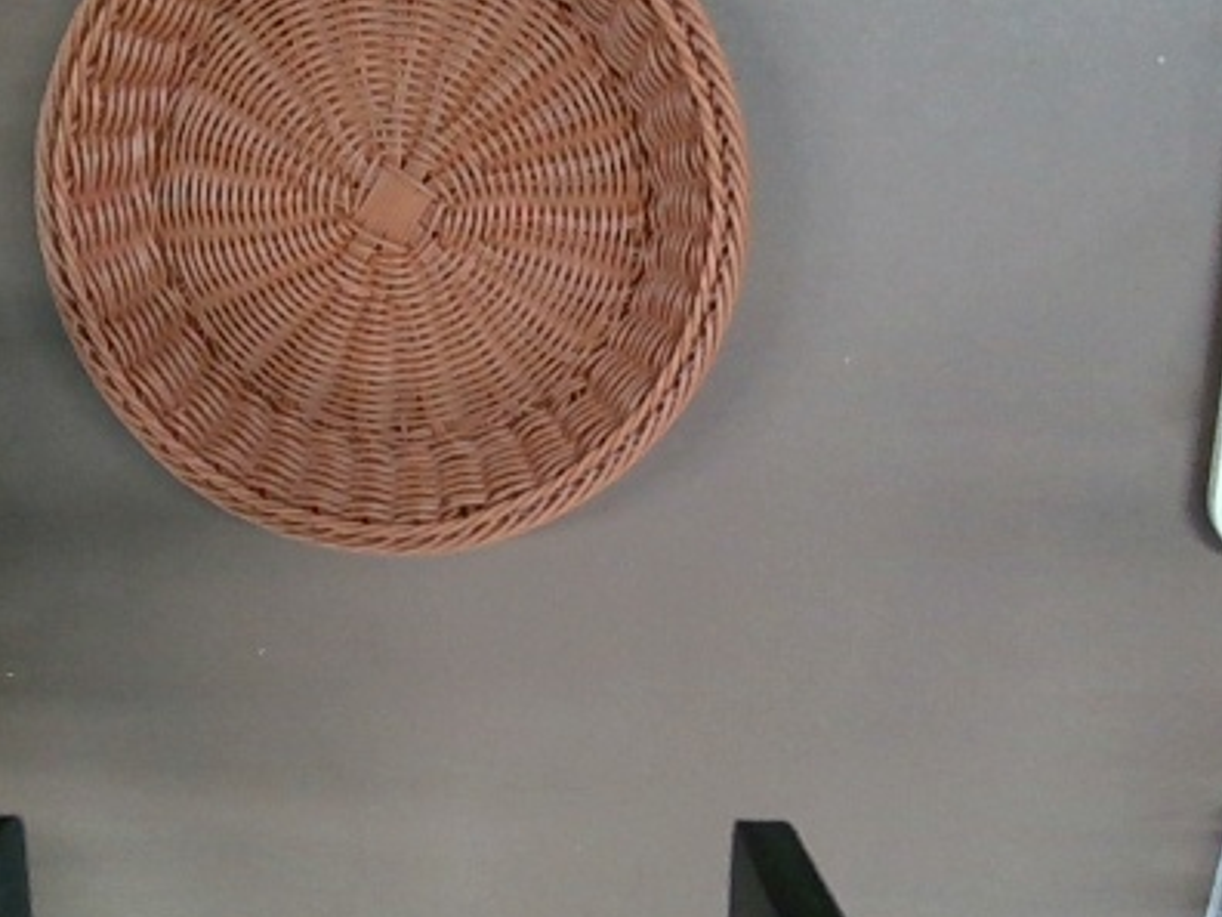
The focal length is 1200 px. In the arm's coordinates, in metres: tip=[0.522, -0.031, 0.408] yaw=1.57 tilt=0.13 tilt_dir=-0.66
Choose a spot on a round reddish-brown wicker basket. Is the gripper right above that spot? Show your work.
Round reddish-brown wicker basket: at (396, 177)
Spot straight below the gripper: (511, 341)
Error right in the image ≈ -0.049 m
Error up in the image ≈ 0.074 m
Image right, in the arm's axes = (cos(yaw), sin(yaw)) = (cos(1.57), sin(1.57)) = (0.001, 1.000)
Image up, in the arm's axes = (-sin(yaw), cos(yaw)) = (-1.000, 0.001)
Move = error right · image right + error up · image up = -0.049 · (0.001, 1.000) + 0.074 · (-1.000, 0.001) = (-0.074, -0.049) m
New position = tip + move = (0.522, -0.031) + (-0.074, -0.049) = (0.448, -0.080) m
Length of the move = √((-0.074)² + (-0.049)²) = 0.089 m
Lined up (within 0.02 m)? 0.089 ≥ 0.02, so no
